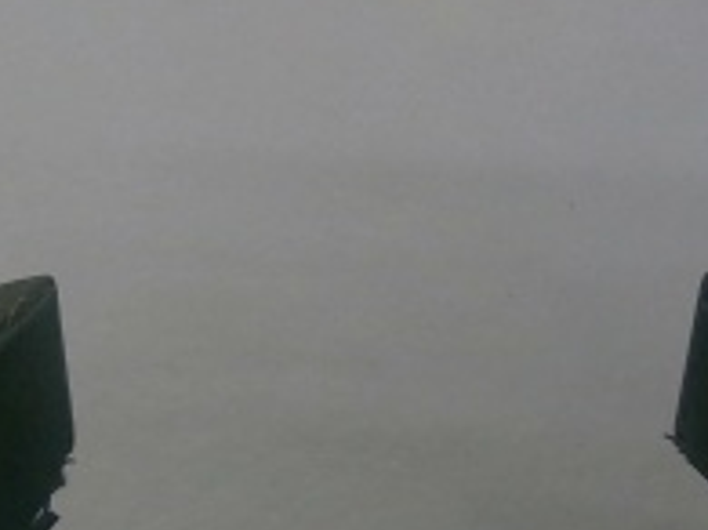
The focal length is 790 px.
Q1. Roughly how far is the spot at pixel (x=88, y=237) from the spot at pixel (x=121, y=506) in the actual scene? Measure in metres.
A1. approx 0.059 m

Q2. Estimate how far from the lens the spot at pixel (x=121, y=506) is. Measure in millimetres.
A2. Estimated at 130 mm.

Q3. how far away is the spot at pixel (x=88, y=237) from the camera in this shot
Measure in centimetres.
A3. Maybe 16.3 cm.

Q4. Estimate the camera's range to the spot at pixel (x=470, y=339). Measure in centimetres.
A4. Around 14.8 cm.

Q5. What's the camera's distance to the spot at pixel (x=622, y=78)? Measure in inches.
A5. Roughly 7.3 in from the viewpoint.

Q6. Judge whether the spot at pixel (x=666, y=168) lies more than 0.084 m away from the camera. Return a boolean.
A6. true

